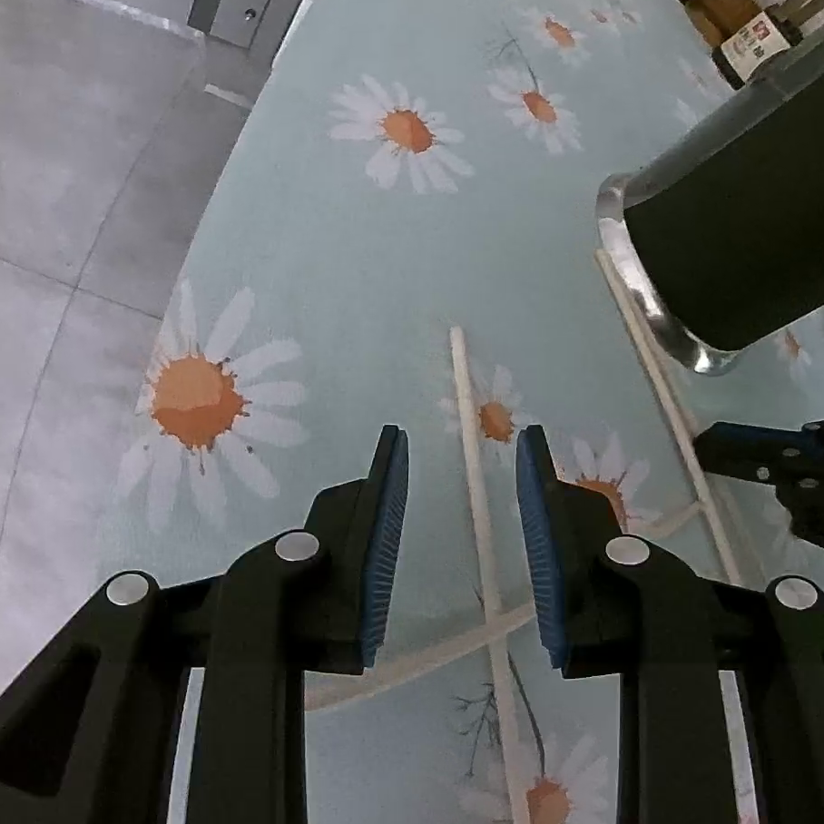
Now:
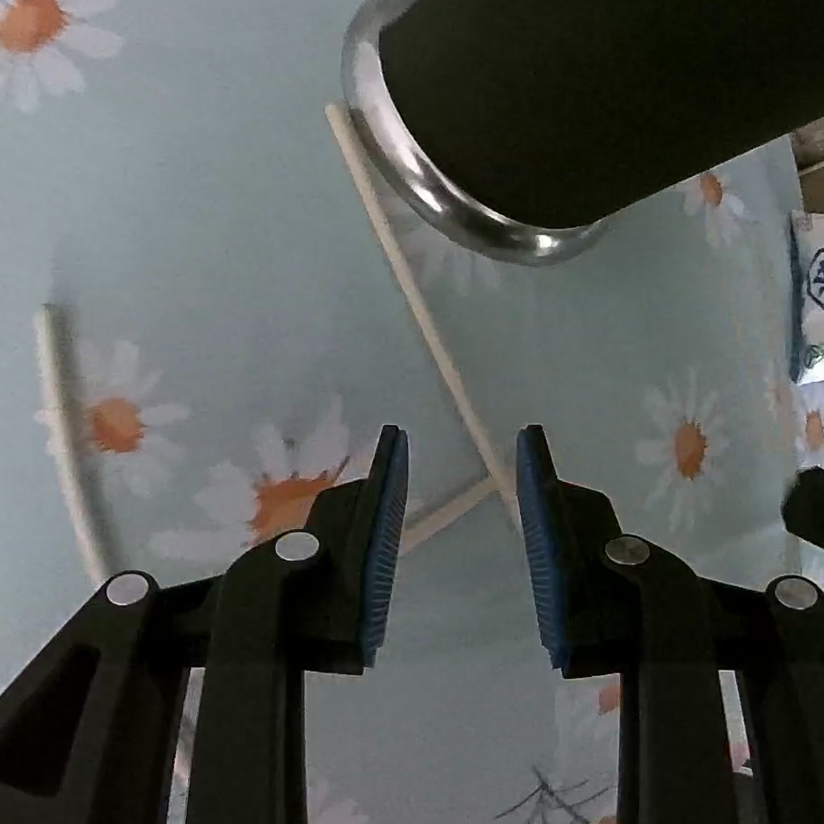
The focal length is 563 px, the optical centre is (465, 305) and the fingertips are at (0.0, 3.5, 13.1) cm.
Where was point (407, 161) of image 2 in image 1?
[644, 292]
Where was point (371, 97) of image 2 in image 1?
[621, 248]
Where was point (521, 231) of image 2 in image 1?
[698, 348]
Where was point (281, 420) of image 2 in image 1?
[590, 440]
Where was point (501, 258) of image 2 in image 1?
[687, 366]
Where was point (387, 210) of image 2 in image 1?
[637, 320]
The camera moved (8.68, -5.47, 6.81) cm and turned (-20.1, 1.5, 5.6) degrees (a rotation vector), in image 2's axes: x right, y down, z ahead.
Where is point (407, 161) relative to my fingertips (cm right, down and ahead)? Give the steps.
Same point in image 1: (644, 292)
Lens distortion: small
Without the rotation = (644, 292) rotated by (20.1, -1.5, -5.6) degrees = (629, 67)
Parallax in x = 629 - 407 = 222 px
Pixels from centre = 629 - 465 = 164 px
Depth = (focal length * move right - pixels from centre * move ahead) / parallax = (563 * 8.68 - 164 * 6.81) / 222 = (4886.84 - 1116.84) / 222 = 3770 / 222 = 17.0 cm
Right of the camera ≈ -1.8 cm
Down from the camera ≈ -4.5 cm
Offset = (right, down, depth) - fingertips = (-1.8, -4.5, 17.0) - (0.0, 3.5, 13.1) = (-1.8, -8.0, 3.9) cm
Would closing now pinch that exact spot? no
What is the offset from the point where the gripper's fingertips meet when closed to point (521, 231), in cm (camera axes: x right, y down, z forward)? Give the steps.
Same point in image 1: (698, 348)
Lens distortion: too large to triangulate
Depth by eye ≈ 17.6 cm
Right of the camera = (x - centre x) * depth / focal length = (521 - 465) * 17.6 / 563 = 1.8 cm
Down from the camera = (y - centre y) * depth / focal length = (231 - 305) * 17.6 / 563 = -2.3 cm
Offset = (right, down, depth) - fingertips = (1.8, -2.3, 17.6) - (0.0, 3.5, 13.1) = (1.8, -5.8, 4.5) cm
Would closing now pinch that exact spot? no
